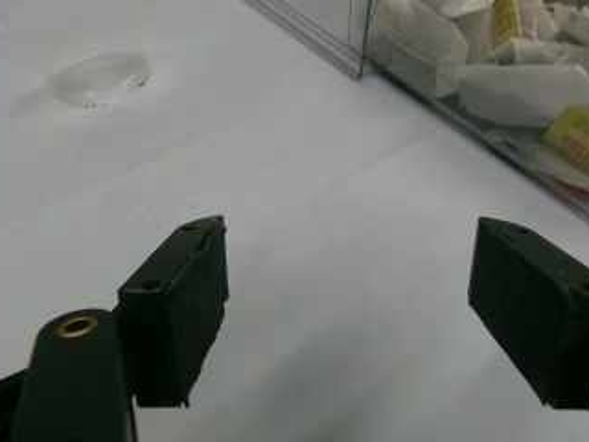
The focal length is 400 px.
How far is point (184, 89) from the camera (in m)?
0.21
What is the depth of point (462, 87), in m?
0.18
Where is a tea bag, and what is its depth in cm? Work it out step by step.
Position in the image: (516, 96)
Endpoints: (531, 65), (531, 126)
Apparent span = 126 - 65 = 61 px
Physical span ≈ 2.5 cm
Distance from the camera = focal length · physical span / apparent span = 400 · 2.5 / 61 = 16.4 cm
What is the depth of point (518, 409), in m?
0.12
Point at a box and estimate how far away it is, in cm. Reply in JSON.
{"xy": [564, 80], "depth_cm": 14.1}
